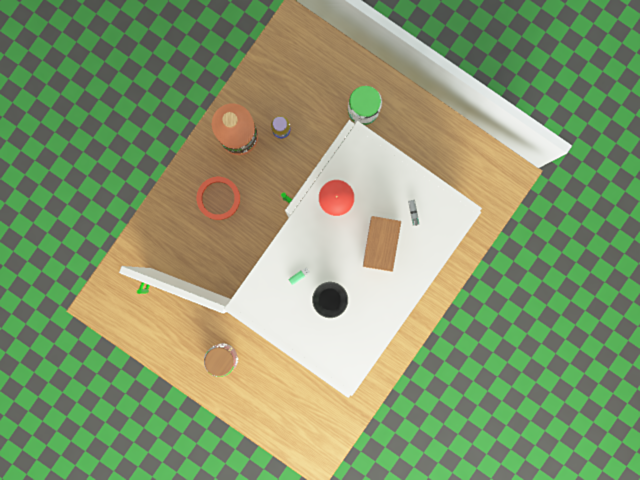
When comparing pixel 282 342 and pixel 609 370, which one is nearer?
pixel 282 342

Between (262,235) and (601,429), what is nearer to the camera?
(262,235)

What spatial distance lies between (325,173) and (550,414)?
1636 millimetres

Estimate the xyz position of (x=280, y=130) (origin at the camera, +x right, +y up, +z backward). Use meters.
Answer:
(-0.088, 0.243, -2.848)

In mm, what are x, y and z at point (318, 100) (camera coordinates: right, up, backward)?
(-3, 322, -2966)

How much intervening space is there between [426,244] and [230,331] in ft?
2.077

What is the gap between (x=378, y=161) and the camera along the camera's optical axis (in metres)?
2.519

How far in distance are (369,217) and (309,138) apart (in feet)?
1.643

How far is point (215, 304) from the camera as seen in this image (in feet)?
8.236

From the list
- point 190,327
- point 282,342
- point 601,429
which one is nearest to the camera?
point 282,342

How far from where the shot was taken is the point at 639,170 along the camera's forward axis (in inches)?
152.67

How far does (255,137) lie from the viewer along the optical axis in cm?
287.6

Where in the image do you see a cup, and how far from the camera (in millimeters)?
(330,300), 2507 millimeters

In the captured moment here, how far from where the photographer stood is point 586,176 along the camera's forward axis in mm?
3877

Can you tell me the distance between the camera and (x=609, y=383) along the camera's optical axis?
3.857 meters

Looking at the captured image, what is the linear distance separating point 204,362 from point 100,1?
1509mm

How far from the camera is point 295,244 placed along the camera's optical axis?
2514mm

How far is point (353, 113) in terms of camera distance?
9.304ft
